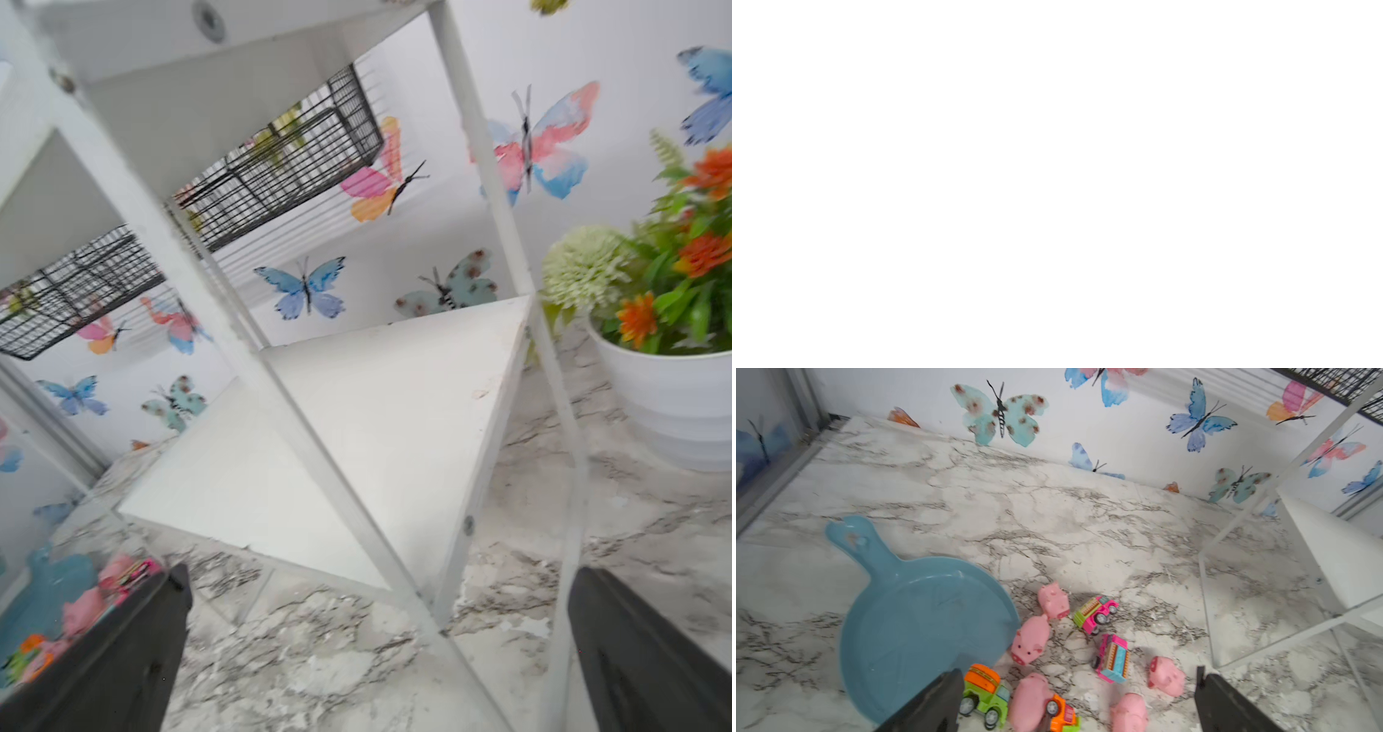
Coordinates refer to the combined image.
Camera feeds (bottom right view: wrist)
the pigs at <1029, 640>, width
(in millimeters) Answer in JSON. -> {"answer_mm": 32}
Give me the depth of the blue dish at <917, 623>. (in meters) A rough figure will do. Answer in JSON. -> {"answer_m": 0.24}
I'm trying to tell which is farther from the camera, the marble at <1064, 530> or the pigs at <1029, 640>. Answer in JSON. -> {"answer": "marble"}
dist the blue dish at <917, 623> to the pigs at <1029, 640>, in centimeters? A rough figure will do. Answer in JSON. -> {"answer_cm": 11}
